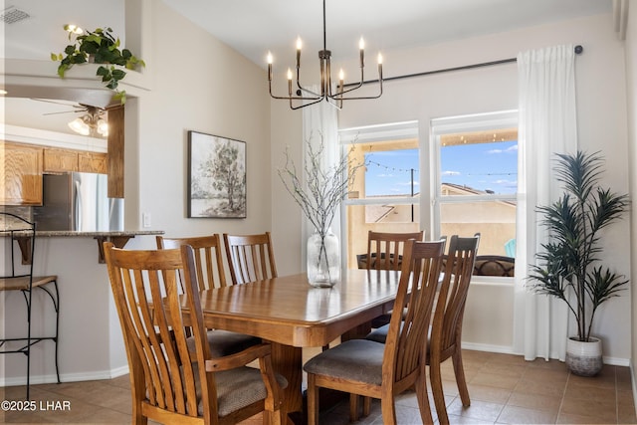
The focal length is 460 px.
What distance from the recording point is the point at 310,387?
6.89 feet

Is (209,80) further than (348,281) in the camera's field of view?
Yes

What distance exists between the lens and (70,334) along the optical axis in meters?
3.28

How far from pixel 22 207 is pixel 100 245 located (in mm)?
3186

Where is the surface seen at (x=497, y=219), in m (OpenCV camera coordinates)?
(1.57, 0.06, 4.05)

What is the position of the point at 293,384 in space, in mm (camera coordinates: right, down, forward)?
(-129, 873, 2330)

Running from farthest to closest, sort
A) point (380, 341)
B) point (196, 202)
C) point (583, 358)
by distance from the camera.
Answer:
point (196, 202), point (583, 358), point (380, 341)

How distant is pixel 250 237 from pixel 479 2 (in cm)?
250

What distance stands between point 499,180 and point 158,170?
2915 millimetres

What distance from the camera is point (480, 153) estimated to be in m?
4.15

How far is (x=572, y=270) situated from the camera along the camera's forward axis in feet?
11.1

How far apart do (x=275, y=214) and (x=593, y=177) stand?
9.71ft

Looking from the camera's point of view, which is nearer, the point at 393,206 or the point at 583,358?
the point at 583,358

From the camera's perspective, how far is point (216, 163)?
432 centimetres

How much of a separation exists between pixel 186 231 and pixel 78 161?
307 cm

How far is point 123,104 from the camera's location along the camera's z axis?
139 inches

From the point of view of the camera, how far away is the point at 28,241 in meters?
3.15

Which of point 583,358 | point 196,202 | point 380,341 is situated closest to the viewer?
point 380,341

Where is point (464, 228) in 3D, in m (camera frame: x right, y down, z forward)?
(1.33, 0.15, 4.19)

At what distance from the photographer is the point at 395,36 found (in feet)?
13.5

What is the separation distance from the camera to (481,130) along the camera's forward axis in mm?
4148

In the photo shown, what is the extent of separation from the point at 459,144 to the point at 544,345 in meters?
1.85

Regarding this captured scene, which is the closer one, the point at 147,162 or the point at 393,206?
the point at 147,162
